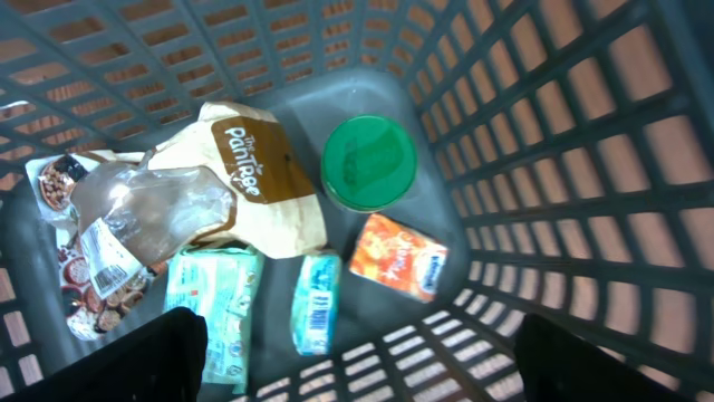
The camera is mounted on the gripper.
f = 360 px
**Question:** Starting at the gripper's fingertips, how far do you go along each camera axis (x right, y down, z forward) to get to the barcode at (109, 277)? Answer in cm as x, y, z.
**Answer:** (-17.7, 2.0, 16.1)

**Question:** If the gripper had to move its fingertip point to the round green lid, what x, y, z displacement in cm along the camera axes (x right, y down, z forward) would that be?
**Answer:** (0.9, -6.7, 15.1)

